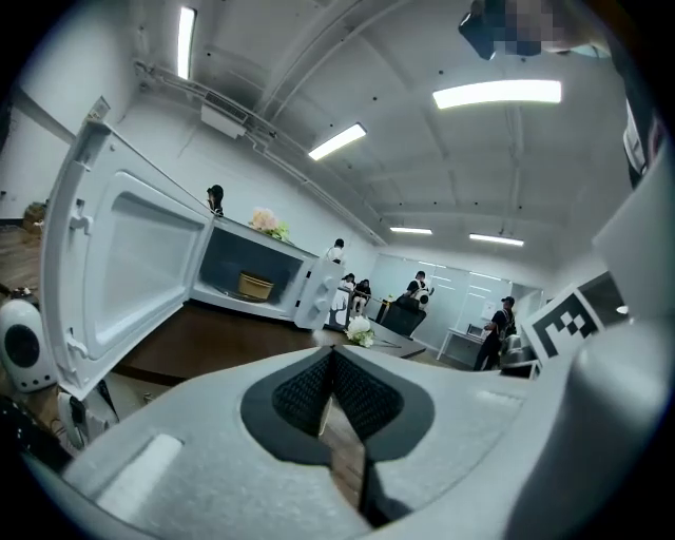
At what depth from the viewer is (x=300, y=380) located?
2.78 inches

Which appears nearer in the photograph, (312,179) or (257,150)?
(257,150)

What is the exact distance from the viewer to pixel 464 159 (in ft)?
7.203

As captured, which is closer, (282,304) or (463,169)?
(282,304)

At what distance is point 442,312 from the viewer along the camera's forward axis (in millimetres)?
3785

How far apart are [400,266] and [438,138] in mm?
3831

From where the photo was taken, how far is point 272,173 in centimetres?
321.5

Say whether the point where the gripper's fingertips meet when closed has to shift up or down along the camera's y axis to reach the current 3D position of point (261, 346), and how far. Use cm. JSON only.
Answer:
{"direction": "down", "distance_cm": 12.9}

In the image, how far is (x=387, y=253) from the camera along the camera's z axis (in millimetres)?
5636

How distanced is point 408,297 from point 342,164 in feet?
11.757

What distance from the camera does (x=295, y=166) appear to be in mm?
3208

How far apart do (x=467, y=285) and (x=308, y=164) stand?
5.178 meters

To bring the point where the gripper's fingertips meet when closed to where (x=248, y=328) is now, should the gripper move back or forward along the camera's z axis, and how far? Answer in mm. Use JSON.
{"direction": "forward", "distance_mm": 269}

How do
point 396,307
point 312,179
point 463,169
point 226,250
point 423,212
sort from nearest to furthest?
point 226,250, point 396,307, point 463,169, point 312,179, point 423,212

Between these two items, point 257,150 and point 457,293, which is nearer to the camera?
point 257,150

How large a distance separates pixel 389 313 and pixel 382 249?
410.1 centimetres

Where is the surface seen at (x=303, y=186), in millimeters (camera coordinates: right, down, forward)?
(-840, -2096, 3753)

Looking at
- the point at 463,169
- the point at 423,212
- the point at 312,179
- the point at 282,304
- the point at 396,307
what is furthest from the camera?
the point at 423,212

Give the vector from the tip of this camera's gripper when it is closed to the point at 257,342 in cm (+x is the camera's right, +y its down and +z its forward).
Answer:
(-19.5, 12.4, 22.8)

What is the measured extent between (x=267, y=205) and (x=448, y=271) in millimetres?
5128

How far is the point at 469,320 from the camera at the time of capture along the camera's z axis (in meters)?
3.286

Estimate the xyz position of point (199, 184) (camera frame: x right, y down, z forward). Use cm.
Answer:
(-269.4, -166.6, 235.0)

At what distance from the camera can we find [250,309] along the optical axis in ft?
1.434

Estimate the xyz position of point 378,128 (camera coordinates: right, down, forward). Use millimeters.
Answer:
(788, -2638, 2367)

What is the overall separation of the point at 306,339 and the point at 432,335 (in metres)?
4.504

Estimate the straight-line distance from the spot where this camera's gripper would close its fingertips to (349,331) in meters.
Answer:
0.543

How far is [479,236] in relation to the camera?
2831mm
